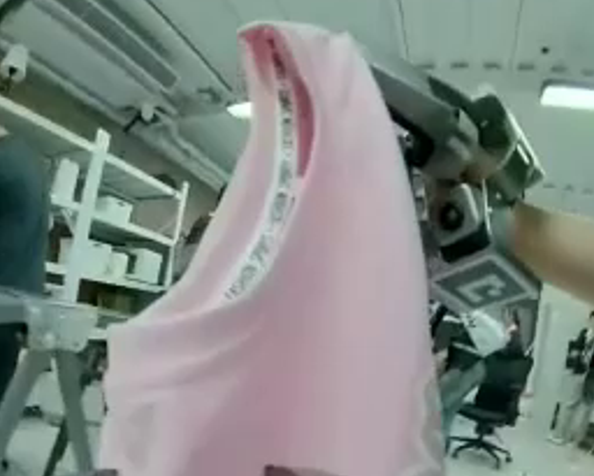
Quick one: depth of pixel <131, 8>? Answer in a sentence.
From the viewpoint of this photo, pixel <131, 8> is 2.1 metres away.
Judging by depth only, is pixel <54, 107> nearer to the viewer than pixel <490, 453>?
Yes.
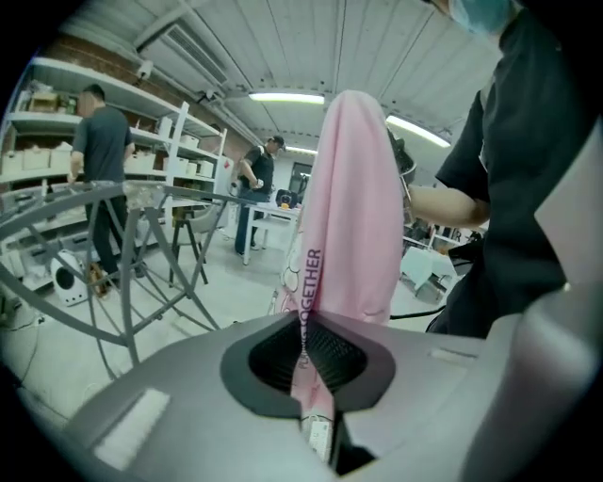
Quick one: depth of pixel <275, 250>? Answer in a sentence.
From the viewpoint of this photo, pixel <275, 250> is 2.4 metres away.
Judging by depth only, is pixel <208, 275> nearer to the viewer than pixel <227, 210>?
Yes.
